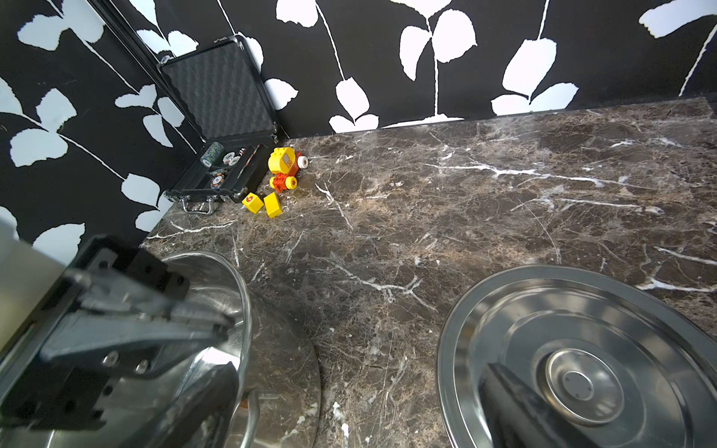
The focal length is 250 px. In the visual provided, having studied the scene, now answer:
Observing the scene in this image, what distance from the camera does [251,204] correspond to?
535mm

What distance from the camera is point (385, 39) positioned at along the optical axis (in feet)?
1.547

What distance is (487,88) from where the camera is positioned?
1.588 ft

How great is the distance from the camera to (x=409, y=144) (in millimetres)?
537

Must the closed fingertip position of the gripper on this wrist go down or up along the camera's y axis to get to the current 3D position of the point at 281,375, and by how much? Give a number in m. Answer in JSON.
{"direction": "down", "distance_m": 0.062}

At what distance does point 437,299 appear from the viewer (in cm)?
33.8

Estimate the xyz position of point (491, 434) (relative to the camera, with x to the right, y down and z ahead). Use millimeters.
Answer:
(46, 64, 84)

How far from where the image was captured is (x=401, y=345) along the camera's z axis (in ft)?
1.048

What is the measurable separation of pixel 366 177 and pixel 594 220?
359 mm

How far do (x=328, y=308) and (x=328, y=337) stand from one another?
40mm

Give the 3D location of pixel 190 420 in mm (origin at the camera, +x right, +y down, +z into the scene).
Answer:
(-47, 50, 71)

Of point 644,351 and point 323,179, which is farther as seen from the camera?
point 323,179

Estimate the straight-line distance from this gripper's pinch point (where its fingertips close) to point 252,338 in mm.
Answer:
113

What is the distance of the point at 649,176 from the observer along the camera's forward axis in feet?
1.134

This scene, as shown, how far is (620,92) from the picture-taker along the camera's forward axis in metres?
0.432

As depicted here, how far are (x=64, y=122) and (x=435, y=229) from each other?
0.787 meters

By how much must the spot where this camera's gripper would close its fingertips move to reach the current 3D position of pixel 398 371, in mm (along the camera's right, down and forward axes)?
(52, 109, 209)

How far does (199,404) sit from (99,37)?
0.864m

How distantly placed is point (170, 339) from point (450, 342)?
11.27 inches

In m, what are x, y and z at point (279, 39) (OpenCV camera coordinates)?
(-0.158, -0.371, 0.521)

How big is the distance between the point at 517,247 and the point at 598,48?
13.45 inches

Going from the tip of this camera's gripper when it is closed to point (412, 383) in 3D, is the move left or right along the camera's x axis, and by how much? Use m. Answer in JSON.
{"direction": "right", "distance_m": 0.067}

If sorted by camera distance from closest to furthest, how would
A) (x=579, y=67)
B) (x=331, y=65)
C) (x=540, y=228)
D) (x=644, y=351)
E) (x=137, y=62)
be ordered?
1. (x=644, y=351)
2. (x=540, y=228)
3. (x=579, y=67)
4. (x=331, y=65)
5. (x=137, y=62)

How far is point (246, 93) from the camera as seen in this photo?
0.607 m

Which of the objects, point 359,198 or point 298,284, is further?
point 359,198

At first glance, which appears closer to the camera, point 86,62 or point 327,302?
point 327,302

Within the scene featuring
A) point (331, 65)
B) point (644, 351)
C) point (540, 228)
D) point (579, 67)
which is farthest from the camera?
point (331, 65)
